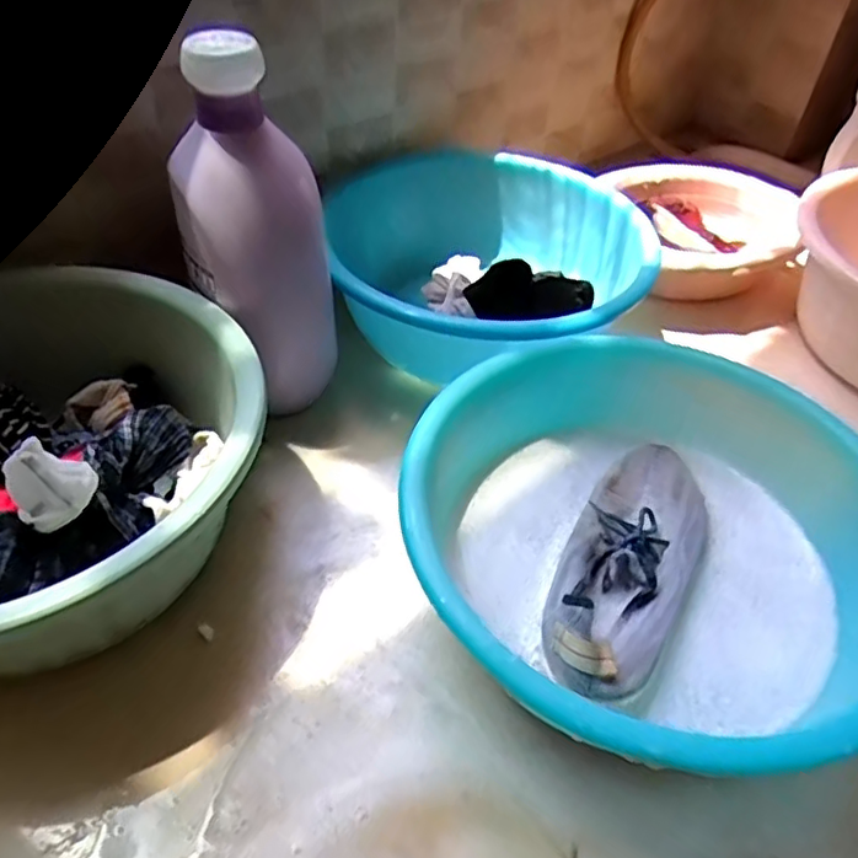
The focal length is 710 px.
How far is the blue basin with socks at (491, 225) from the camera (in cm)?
82.7
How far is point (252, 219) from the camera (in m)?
0.607
